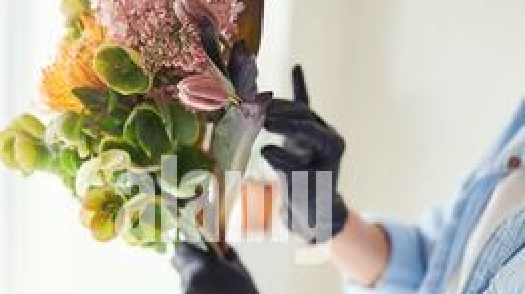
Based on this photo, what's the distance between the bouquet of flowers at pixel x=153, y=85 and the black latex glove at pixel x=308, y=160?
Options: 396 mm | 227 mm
227 mm
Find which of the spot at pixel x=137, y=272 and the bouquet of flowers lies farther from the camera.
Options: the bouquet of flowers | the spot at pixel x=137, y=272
the spot at pixel x=137, y=272
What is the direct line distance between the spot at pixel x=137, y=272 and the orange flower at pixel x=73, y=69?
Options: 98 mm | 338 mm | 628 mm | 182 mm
628 mm
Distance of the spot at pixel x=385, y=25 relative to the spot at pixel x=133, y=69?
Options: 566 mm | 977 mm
566 mm
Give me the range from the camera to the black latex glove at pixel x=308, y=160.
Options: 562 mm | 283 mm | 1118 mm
1118 mm
